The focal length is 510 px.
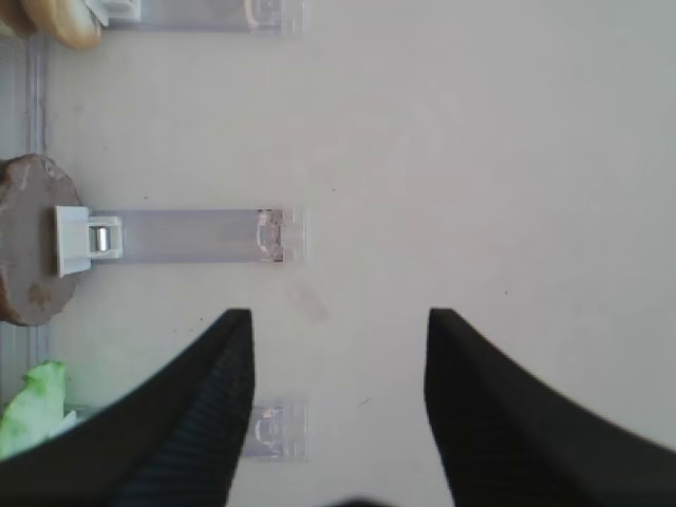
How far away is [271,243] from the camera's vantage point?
1.095 feet

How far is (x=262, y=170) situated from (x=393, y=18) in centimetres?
12.9

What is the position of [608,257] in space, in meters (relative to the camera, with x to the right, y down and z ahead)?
(0.176, 0.013, 0.342)

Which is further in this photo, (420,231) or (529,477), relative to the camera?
(420,231)

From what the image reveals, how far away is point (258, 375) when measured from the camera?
336 mm

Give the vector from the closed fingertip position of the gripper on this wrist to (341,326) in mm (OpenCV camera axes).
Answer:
(1, 33, 215)

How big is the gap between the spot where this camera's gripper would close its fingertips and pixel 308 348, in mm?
220

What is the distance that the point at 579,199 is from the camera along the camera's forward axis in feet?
1.11

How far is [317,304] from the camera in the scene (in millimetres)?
336

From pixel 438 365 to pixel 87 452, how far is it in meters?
0.07

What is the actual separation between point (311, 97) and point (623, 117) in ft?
0.67

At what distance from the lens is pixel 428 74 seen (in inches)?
13.16

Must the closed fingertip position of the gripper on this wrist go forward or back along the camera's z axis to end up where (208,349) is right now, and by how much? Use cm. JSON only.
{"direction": "back", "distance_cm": 2.6}

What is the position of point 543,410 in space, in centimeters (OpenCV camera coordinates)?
(3.0, 2.5, 7.6)

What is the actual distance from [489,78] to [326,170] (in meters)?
0.12

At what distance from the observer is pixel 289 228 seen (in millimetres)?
334

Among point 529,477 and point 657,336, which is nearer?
point 529,477

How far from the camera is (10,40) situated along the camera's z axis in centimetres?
32.5

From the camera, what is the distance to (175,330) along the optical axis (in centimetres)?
33.3

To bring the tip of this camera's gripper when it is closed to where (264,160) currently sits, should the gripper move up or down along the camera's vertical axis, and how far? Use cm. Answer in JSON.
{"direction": "up", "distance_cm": 7.5}

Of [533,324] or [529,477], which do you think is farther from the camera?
[533,324]

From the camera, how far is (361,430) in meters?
0.34

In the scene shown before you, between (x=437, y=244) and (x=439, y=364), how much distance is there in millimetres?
235

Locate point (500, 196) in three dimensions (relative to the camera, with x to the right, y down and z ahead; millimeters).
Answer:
(104, -26, 338)

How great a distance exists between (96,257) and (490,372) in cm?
27.9
